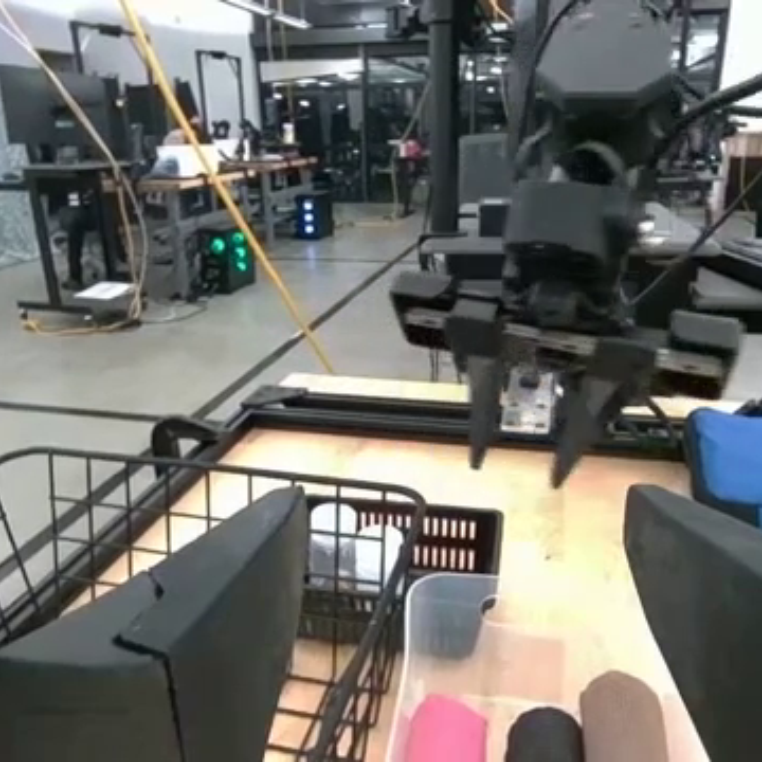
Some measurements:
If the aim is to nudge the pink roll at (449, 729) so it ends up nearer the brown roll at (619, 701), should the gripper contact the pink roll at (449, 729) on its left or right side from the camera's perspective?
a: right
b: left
b: left
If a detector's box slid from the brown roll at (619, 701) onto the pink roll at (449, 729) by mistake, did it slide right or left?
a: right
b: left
b: left
